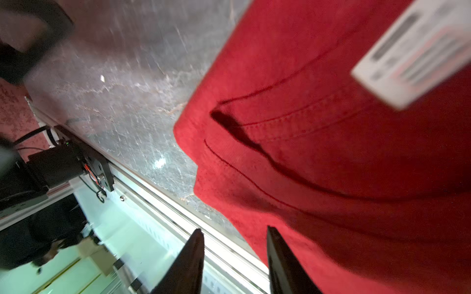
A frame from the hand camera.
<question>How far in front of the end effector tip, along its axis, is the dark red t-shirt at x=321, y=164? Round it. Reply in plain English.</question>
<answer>The along-axis distance from the fingertips to the dark red t-shirt at x=321, y=164 works out to 1cm.</answer>
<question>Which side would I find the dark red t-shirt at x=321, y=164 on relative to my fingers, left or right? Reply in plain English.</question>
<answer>Compared with the jaws, the dark red t-shirt at x=321, y=164 is off to the right.</answer>
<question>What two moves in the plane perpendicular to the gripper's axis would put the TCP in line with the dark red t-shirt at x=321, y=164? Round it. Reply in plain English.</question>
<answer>The alignment correction needed for the dark red t-shirt at x=321, y=164 in the gripper's own frame is 5cm right and 4cm up.</answer>
